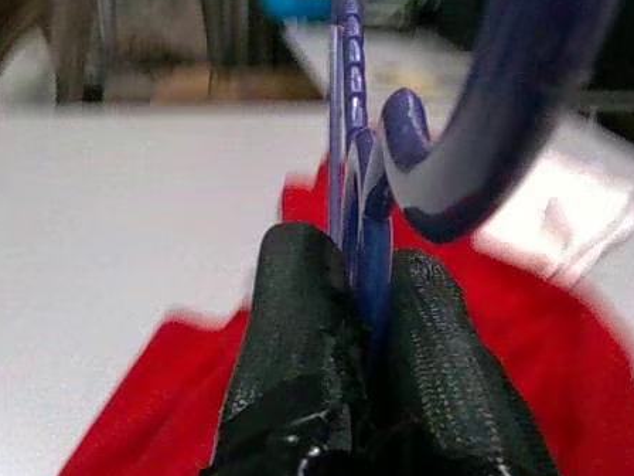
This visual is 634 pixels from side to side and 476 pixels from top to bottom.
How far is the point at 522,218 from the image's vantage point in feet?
1.49

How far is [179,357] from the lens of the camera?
0.986 ft

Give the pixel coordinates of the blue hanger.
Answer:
(344,92)

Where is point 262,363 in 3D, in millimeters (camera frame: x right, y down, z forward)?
(-6, 14, 62)

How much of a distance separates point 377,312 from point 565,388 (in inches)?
9.36

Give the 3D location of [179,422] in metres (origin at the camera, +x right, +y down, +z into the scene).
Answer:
(-0.062, 0.083, 0.255)

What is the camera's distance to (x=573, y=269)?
0.42 metres

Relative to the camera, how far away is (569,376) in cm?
28.0

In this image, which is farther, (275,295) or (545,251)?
(545,251)

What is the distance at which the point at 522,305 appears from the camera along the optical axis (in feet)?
1.07

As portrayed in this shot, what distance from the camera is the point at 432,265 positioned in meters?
0.08

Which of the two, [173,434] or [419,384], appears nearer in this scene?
[419,384]

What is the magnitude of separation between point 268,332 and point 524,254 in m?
0.38

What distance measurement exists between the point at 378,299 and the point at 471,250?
1.017 feet

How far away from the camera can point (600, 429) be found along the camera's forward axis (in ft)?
0.85

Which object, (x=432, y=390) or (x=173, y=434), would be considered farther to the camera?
(x=173, y=434)

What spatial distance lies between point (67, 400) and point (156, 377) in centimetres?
5.0

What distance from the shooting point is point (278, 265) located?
0.07m
